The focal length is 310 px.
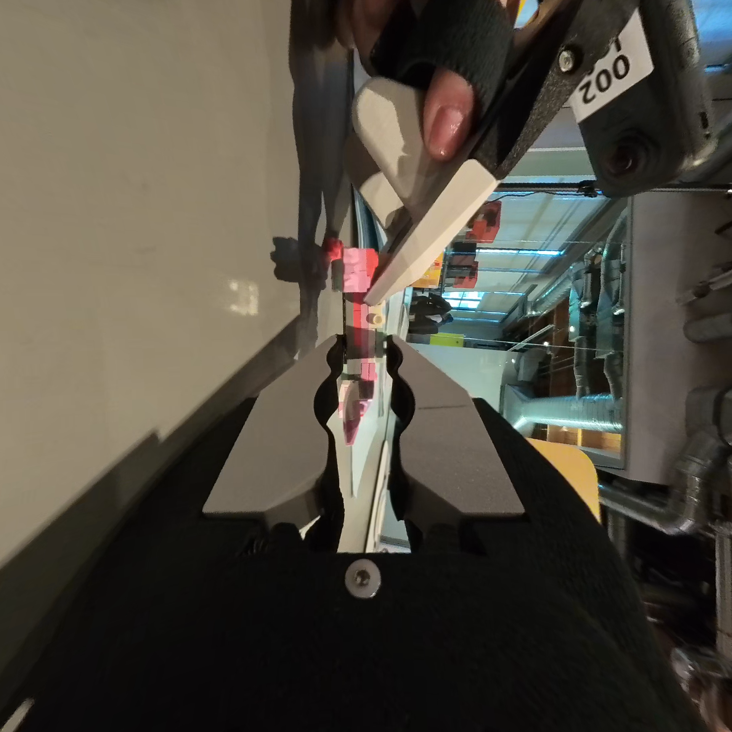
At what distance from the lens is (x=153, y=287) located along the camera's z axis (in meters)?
0.07

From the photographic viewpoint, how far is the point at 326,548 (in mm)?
229

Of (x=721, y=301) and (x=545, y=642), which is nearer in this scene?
(x=545, y=642)

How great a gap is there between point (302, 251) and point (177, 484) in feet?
0.34

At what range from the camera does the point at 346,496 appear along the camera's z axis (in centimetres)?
28.0

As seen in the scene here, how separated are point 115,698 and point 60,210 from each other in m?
0.07

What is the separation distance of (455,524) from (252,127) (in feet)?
0.40

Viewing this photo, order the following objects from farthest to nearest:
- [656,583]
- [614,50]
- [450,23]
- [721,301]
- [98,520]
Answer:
[656,583] → [721,301] → [614,50] → [450,23] → [98,520]

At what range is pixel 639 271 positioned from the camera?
2.66m

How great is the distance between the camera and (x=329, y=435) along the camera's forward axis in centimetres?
8.2

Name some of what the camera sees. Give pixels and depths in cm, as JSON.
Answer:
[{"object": "model", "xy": [358, 273], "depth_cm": 12.0}]

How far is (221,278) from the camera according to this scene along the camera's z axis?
0.290ft

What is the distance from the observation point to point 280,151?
111mm

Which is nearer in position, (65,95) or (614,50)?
(65,95)

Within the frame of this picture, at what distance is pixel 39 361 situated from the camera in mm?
49

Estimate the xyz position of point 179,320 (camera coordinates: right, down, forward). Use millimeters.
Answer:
(-46, -11, 76)

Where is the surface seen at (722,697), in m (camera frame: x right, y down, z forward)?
(2.356, 2.187, 2.028)

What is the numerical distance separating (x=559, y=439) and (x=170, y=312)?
19.142 ft
